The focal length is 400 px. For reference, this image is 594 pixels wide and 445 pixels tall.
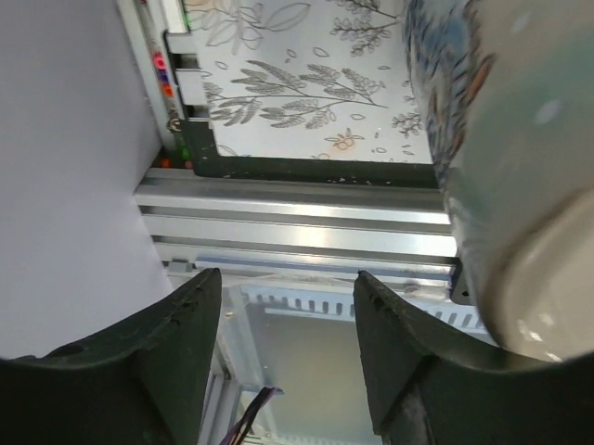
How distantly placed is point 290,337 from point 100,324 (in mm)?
176

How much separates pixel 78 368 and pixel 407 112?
0.589ft

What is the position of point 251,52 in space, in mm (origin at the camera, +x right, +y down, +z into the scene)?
(-21, -78, 183)

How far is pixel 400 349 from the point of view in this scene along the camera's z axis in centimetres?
8.5

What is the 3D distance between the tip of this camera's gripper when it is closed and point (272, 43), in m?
0.10

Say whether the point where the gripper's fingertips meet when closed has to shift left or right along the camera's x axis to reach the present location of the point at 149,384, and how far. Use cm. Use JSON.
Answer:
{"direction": "left", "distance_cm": 2.4}

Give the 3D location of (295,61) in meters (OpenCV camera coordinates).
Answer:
(-0.001, -0.074, 0.183)

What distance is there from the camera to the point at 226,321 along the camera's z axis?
1.199ft

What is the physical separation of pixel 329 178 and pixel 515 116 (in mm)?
179

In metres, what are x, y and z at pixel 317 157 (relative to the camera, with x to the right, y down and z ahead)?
(0.011, -0.036, 0.221)

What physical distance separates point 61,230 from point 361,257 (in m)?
0.18

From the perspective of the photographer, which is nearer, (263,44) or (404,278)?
(263,44)

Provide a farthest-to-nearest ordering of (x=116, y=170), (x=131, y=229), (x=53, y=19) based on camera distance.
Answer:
(x=131, y=229), (x=116, y=170), (x=53, y=19)

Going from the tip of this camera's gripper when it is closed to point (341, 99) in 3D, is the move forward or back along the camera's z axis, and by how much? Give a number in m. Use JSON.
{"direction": "forward", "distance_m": 0.045}

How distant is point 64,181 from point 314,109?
13.2 cm

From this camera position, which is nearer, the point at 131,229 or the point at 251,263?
the point at 131,229

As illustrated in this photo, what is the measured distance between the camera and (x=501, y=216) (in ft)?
0.23

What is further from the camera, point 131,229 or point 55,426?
point 131,229

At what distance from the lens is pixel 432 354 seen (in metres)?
0.07

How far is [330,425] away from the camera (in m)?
0.54

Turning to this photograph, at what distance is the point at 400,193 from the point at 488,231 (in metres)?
0.17

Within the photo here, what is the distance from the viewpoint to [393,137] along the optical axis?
205 mm

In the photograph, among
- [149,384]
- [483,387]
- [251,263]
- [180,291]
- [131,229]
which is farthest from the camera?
[251,263]

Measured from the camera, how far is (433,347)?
0.07 meters

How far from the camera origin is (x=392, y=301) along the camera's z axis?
10.6 centimetres

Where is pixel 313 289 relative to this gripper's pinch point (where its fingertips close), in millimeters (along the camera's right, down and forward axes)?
(17, 32, 162)

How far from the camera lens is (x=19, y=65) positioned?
0.17 metres
